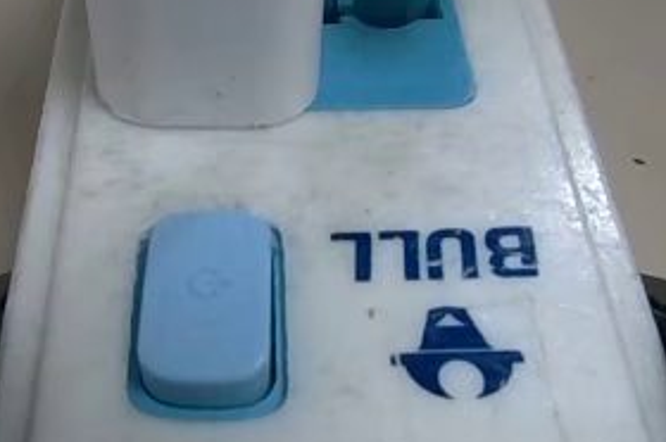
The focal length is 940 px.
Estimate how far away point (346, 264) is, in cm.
8.4
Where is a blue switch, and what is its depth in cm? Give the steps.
Location: (203, 345)
Edges: (139, 311), (274, 311)
Apparent size = 274 - 139 = 135 px
Actual size ~ 1.1 cm
Depth = focal length * actual size / apparent size = 940 * 1.1 / 135 = 7.7 cm
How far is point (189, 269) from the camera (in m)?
0.081
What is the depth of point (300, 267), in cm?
8.4
